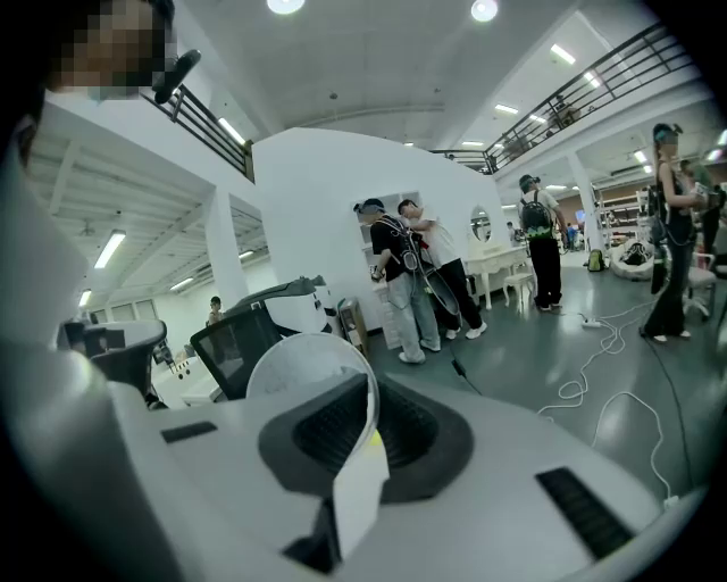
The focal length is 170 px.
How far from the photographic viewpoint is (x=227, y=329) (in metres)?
0.741

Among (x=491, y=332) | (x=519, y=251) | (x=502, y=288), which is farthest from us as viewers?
(x=502, y=288)

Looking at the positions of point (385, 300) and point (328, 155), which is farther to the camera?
point (328, 155)

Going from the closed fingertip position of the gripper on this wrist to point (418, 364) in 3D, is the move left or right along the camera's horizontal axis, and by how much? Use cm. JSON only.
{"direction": "right", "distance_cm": 46.5}

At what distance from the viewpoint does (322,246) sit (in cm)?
227.0

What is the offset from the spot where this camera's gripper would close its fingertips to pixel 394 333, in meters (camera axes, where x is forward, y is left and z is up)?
(1.823, -0.282, -0.465)

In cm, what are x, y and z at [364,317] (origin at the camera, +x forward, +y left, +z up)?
(243.1, 9.9, -41.5)

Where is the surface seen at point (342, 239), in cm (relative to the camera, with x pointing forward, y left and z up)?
(227.7, 39.1, 68.2)

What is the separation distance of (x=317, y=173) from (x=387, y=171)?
1027mm

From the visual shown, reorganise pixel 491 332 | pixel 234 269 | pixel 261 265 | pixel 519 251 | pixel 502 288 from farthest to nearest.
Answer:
pixel 261 265, pixel 502 288, pixel 519 251, pixel 491 332, pixel 234 269

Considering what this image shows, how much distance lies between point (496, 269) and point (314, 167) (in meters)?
3.018

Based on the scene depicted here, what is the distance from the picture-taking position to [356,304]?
6.753 feet

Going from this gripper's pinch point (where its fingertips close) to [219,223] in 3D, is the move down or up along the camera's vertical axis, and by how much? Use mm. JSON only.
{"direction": "up", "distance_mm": 709}

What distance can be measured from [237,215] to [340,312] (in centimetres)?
236.2

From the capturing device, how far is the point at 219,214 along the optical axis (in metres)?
1.314

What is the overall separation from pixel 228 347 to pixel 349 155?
2732 millimetres

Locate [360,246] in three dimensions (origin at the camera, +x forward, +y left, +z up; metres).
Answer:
(2.133, 0.131, 0.545)

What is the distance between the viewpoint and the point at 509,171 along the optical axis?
121.59 inches

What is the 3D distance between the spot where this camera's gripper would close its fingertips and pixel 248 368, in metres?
0.932

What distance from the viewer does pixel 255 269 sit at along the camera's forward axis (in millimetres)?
4165

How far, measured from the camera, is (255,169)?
2.069 m

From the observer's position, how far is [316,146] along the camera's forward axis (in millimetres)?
2091

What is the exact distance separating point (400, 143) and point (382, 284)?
7.445ft

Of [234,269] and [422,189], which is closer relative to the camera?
[234,269]

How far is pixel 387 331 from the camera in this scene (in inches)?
75.69

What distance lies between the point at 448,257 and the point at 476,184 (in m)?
1.942

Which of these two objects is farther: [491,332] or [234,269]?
[491,332]
